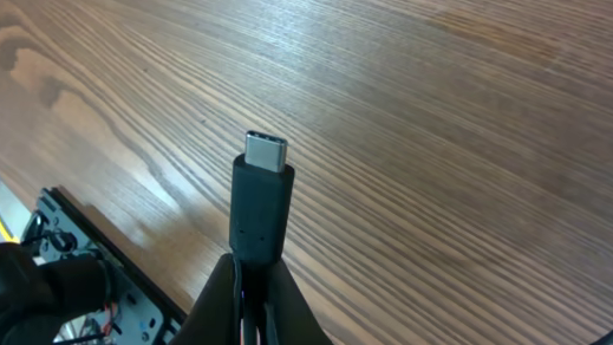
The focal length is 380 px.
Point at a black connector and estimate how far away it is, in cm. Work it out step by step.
Pixel: (262, 174)
Edge pixels: (232, 199), (288, 203)
Span in pixels = sqrt((288 - 232)**2 + (203 - 199)**2) = 56 px
Real span ~ 1.2 cm
Distance = focal length * real span / span in pixels = 380 * 1.2 / 56 = 8.1 cm
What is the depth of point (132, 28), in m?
0.46
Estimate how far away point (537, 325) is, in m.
0.26
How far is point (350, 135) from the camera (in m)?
0.33
